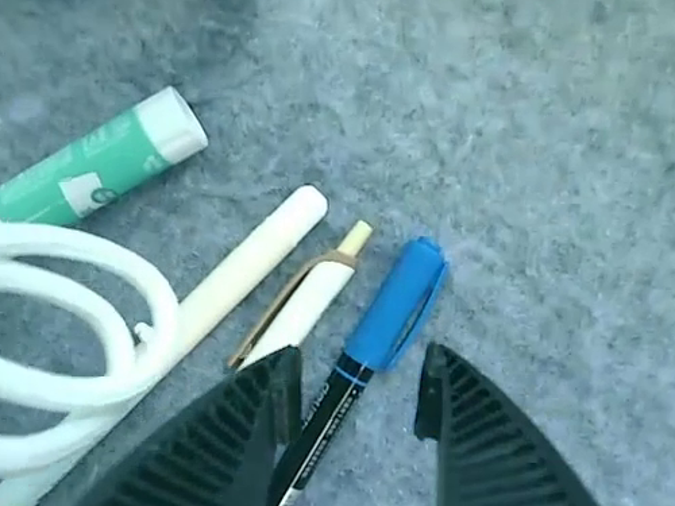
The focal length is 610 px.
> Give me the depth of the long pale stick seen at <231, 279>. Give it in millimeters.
Maybe 176 mm.
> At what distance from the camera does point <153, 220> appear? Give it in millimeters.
Approximately 186 mm.
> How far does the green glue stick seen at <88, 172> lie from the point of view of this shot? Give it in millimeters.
I'd say 169 mm.
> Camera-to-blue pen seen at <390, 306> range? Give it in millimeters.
Estimated at 172 mm.
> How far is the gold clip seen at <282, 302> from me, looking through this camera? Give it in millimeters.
Depth: 180 mm.
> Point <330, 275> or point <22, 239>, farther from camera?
The more distant is point <330, 275>.
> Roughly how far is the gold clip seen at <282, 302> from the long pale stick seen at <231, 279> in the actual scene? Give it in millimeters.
Close to 17 mm.
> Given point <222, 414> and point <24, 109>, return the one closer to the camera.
I'd say point <222, 414>.
